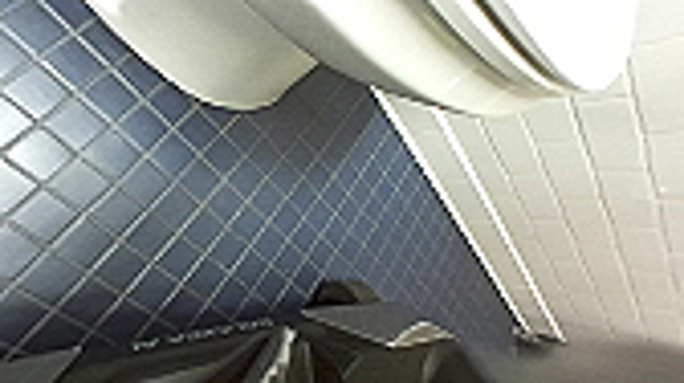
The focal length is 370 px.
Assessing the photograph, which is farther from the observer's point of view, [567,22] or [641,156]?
[641,156]

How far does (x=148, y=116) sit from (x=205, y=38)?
0.475ft

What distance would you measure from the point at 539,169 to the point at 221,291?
0.649 meters

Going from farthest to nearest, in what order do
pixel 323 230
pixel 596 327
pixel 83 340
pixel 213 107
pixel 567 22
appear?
pixel 596 327 > pixel 323 230 > pixel 213 107 > pixel 83 340 > pixel 567 22

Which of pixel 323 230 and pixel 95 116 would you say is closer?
pixel 95 116

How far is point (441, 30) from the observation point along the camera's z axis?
0.702ft

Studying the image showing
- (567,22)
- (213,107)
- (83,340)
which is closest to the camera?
(567,22)

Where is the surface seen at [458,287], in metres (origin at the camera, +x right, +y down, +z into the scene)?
(0.337, 0.237, 1.009)

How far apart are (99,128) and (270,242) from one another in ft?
0.977

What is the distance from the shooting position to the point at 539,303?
1.143m

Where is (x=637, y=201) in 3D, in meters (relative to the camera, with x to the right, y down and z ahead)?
(0.562, 0.001, 0.677)

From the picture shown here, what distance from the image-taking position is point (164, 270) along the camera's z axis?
0.517 metres

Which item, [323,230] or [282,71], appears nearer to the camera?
[282,71]

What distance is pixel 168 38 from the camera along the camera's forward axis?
455mm

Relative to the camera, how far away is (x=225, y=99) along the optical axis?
550 millimetres

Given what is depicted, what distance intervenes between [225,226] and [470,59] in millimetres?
448

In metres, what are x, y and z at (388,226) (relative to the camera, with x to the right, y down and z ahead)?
(0.119, 0.056, 0.825)

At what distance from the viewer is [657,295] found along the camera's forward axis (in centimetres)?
84.2

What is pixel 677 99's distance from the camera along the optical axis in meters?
0.509

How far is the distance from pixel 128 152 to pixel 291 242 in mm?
293

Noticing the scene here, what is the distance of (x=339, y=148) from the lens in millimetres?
734

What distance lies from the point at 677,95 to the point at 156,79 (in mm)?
728

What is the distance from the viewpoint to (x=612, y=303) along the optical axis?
0.954m
